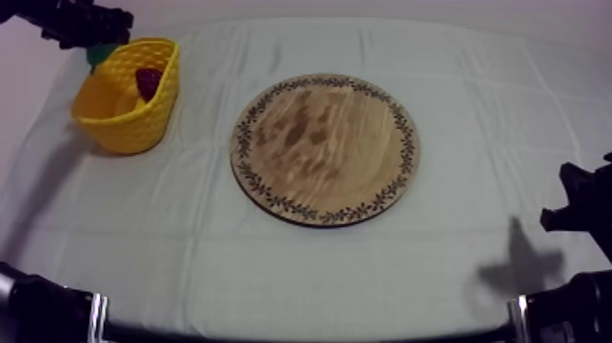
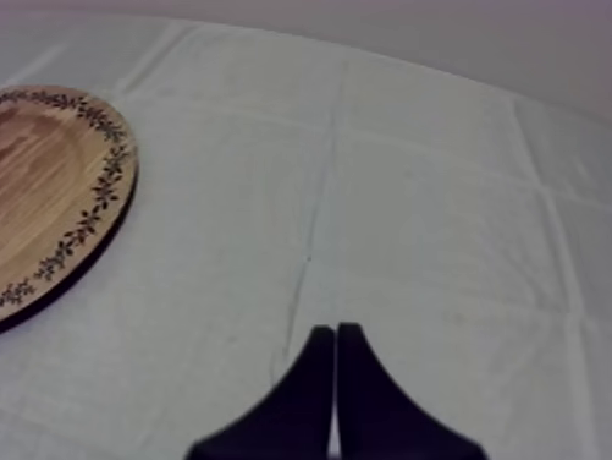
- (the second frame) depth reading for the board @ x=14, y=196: 34 centimeters
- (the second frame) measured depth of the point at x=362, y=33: 58 centimeters
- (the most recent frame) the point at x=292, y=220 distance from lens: 37 centimeters
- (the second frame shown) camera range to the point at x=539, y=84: 58 centimeters
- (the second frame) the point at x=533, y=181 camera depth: 46 centimeters
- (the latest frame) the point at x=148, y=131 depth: 42 centimeters
